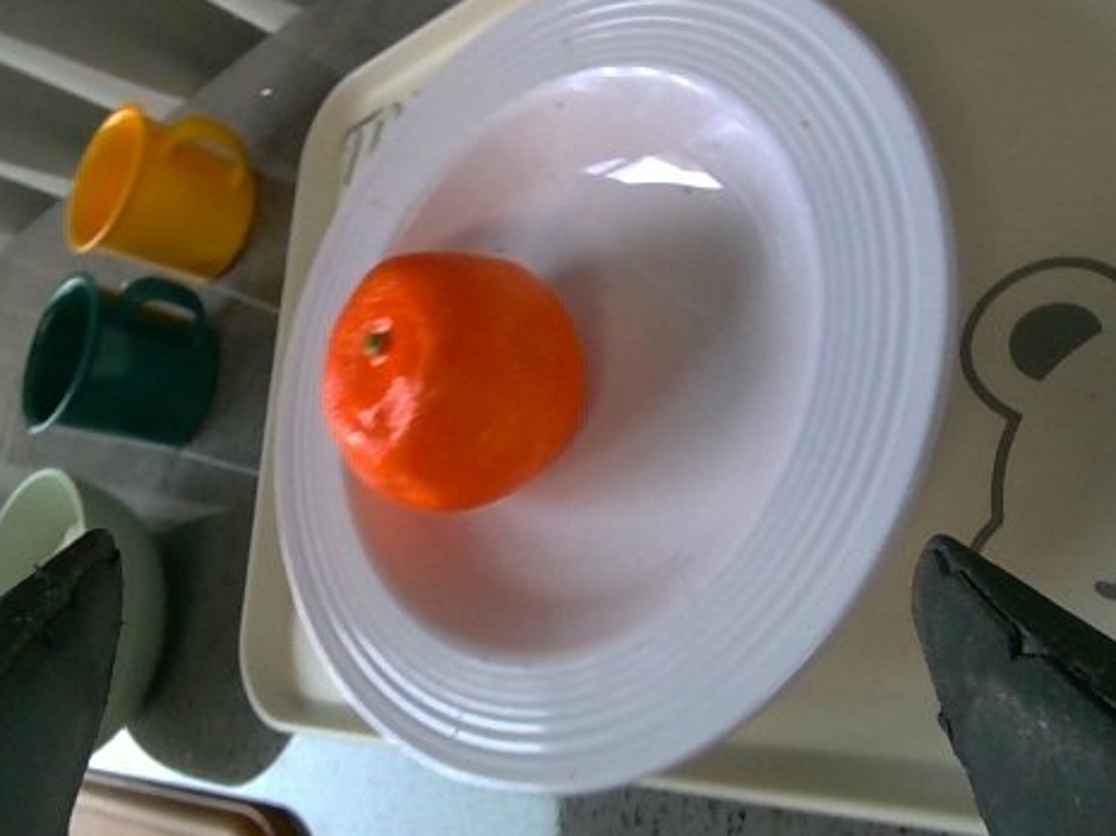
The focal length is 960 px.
Would the orange make it through a 60mm-wide passage? Reply YES or NO.
NO
What's the length of the vector from the plate @ (675, 138) to the orange @ (452, 383)?
Best guess: 94mm.
depth from camera for the orange
Estimated at 242mm.
